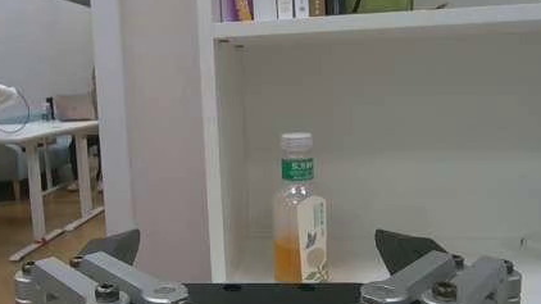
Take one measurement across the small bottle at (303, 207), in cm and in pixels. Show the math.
True size ~ 6.6 cm
Edges: (273, 208), (325, 207)
Apparent size = sqrt((325 - 273)**2 + (208 - 207)**2) = 52 px
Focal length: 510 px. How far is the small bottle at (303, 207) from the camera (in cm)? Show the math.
Distance from the camera = focal length * true size / apparent size = 510 * 6.6 / 52 = 64.7 cm
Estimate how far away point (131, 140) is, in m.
0.90
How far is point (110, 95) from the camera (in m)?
0.89
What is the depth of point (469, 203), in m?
0.82
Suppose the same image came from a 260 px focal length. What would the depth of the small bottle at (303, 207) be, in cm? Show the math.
Distance from the camera = focal length * true size / apparent size = 260 * 6.6 / 52 = 33.0 cm
